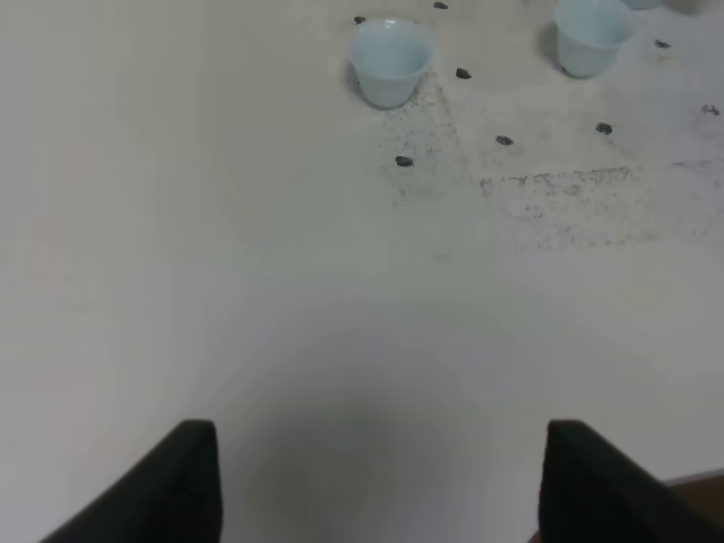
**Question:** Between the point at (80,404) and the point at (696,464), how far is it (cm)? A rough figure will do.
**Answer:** ~31 centimeters.

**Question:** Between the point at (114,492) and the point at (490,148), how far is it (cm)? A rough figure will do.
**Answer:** ~39 centimeters.

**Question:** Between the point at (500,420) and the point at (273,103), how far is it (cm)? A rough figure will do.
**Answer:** ~26 centimeters.

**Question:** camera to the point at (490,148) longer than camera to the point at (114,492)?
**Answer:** Yes.

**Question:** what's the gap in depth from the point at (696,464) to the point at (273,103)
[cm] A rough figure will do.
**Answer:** ~12 centimeters.

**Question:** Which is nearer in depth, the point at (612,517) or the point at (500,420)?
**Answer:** The point at (612,517).

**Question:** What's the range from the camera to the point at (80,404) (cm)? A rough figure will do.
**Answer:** ~34 centimeters.

